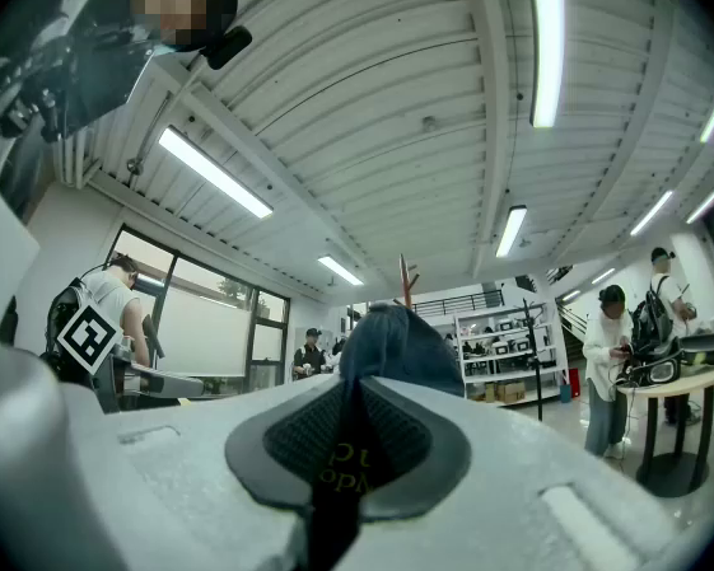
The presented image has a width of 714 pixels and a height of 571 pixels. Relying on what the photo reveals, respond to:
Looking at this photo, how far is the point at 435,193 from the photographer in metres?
1.991

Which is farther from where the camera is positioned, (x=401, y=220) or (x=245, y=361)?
(x=245, y=361)

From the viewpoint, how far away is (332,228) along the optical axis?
2361 mm

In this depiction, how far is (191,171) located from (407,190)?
237.4cm

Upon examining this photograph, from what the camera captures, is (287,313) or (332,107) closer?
(332,107)

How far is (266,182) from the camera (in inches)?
70.10

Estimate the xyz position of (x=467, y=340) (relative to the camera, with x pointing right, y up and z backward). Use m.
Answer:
(2.074, -1.034, -3.266)

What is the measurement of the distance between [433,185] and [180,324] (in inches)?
153.16

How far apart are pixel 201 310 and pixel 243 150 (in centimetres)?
260.0

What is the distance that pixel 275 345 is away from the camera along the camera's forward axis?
12.840ft

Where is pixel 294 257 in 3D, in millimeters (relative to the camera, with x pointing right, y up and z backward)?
(-1112, 497, -3316)

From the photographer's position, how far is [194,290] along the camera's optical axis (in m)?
2.537

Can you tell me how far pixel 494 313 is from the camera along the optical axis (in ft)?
10.576

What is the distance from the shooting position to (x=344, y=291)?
16.950 feet

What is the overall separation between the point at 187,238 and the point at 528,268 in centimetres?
641.1

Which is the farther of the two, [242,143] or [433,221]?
[433,221]

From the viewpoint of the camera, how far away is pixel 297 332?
161.12 inches

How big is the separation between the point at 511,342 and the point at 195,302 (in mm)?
5481

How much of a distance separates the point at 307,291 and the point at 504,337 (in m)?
4.401

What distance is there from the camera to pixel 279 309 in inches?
165.28

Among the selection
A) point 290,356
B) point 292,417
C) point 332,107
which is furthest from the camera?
point 290,356

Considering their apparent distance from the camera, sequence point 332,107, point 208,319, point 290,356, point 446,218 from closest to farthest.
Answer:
point 332,107, point 446,218, point 208,319, point 290,356

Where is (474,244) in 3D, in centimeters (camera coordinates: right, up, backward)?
(197.8, 68.2, -292.4)
